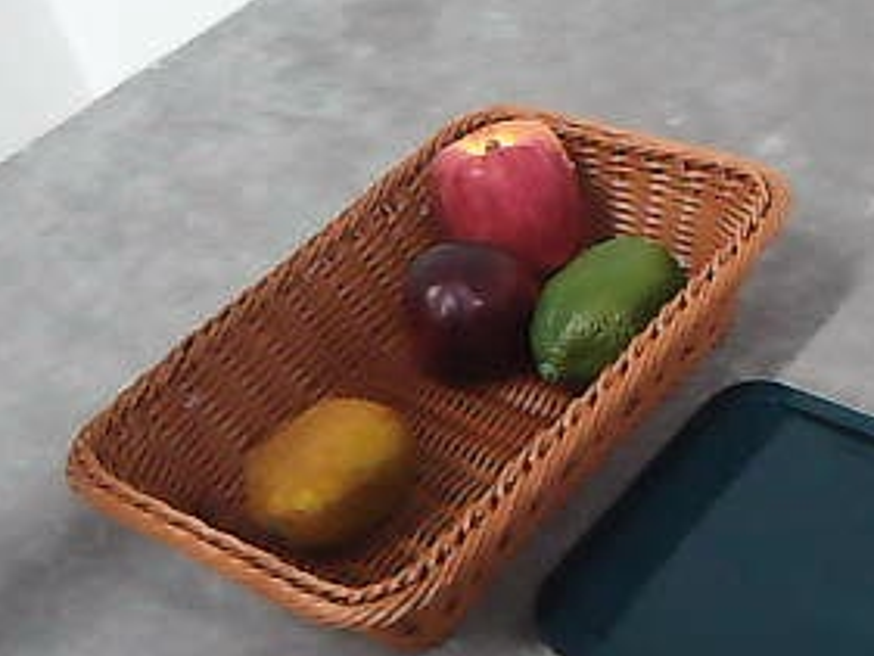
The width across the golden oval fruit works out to 7.4 cm.
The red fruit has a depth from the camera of 63.6 cm.
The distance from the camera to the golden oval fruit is 55.4 cm.
